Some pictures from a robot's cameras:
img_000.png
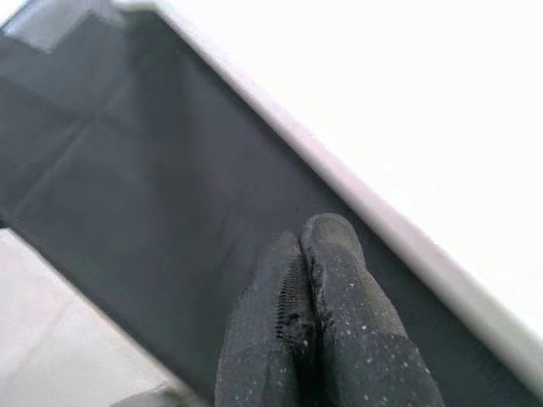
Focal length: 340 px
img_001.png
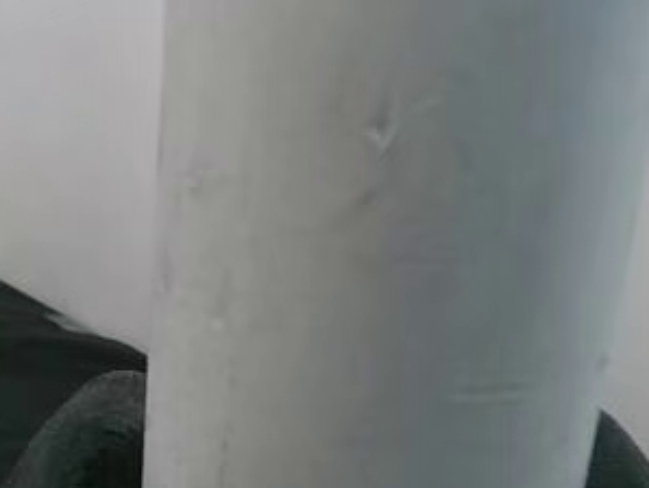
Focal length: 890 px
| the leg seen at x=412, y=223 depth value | 0.053 meters. |
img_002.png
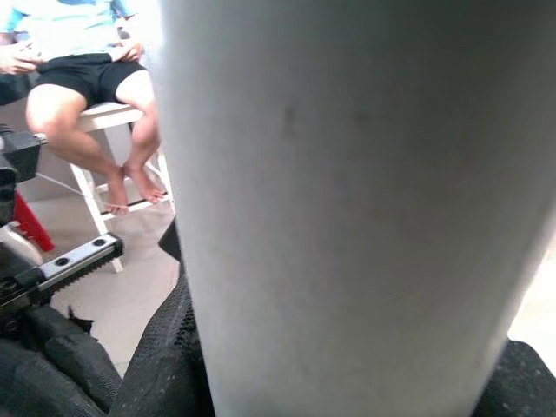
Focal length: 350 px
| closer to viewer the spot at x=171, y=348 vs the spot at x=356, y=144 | The spot at x=356, y=144. |
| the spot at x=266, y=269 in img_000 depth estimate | 0.073 meters. |
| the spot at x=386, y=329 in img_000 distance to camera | 0.058 meters. |
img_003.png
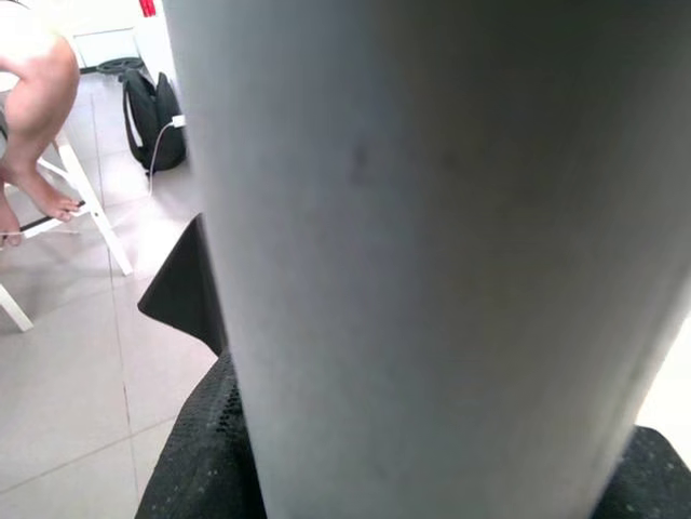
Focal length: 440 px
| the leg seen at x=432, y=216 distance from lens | 0.045 meters. |
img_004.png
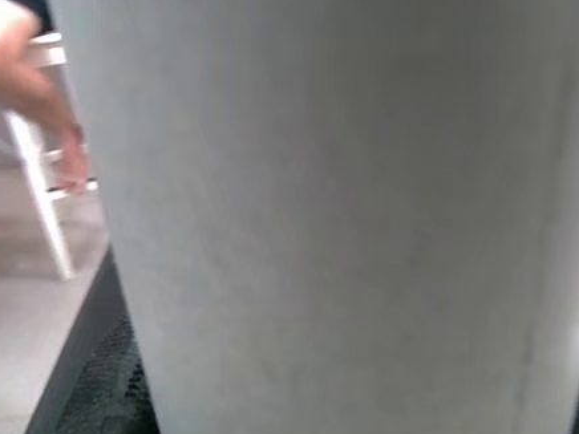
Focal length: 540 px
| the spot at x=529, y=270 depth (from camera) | 0.053 meters. |
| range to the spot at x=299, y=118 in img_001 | 0.053 meters. |
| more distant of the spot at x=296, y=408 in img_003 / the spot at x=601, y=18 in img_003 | The spot at x=296, y=408 in img_003. |
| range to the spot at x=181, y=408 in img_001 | 0.058 meters. |
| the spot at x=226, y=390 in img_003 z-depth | 0.069 meters. |
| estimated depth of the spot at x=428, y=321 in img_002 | 0.053 meters. |
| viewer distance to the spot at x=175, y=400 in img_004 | 0.061 meters. |
